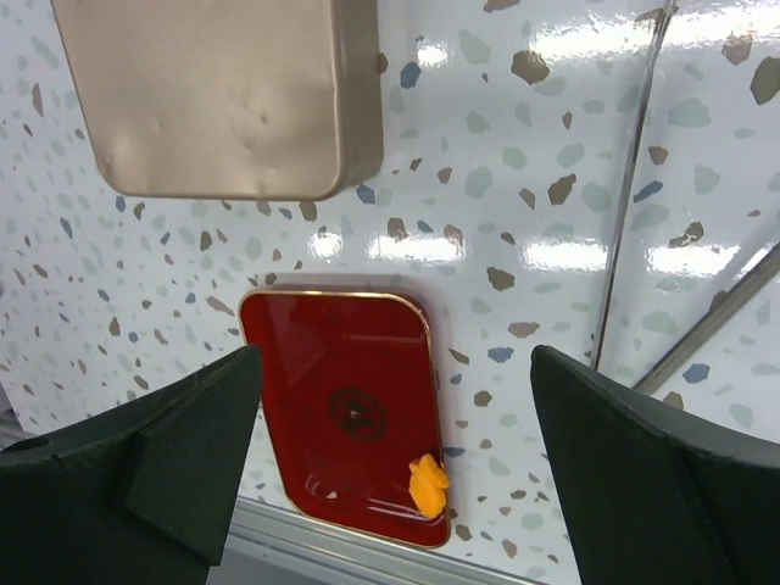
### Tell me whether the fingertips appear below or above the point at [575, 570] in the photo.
Above

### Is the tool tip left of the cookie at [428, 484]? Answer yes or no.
Yes

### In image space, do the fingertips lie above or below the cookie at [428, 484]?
Above

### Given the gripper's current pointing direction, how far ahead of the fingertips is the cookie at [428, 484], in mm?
48 mm

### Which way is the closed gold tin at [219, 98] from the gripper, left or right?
Left

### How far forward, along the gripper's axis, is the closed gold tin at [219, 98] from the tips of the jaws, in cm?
17.7 cm

